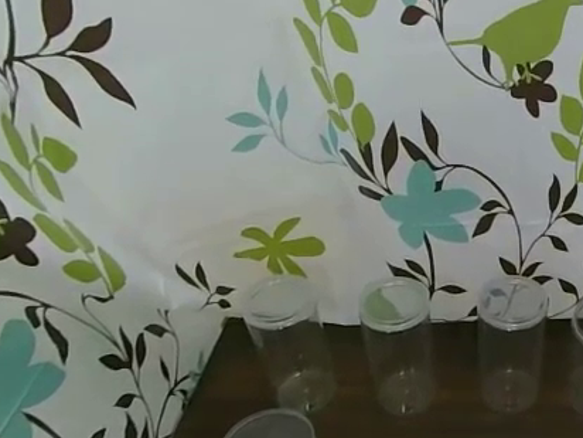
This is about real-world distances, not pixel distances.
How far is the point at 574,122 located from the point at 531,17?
4.75 inches

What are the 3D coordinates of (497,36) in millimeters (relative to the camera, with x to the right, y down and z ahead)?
(166, -170, 514)

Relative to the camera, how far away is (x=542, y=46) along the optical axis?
1.658 feet

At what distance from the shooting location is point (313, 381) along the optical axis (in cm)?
81.5

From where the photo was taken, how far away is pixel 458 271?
74.0 centimetres

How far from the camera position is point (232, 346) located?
904 mm

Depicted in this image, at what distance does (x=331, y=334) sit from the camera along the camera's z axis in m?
0.800

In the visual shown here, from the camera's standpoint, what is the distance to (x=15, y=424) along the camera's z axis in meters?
0.590

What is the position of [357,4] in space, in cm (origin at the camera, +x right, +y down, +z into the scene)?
(5.2, -19.4, 53.3)

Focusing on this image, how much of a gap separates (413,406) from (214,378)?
9.65 inches

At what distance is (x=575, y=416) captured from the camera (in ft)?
2.375

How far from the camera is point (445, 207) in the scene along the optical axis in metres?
0.669

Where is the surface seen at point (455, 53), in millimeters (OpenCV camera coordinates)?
(135, -157, 536)

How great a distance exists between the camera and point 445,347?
742 mm

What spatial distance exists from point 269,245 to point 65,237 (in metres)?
0.274

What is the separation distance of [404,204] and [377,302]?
187 mm
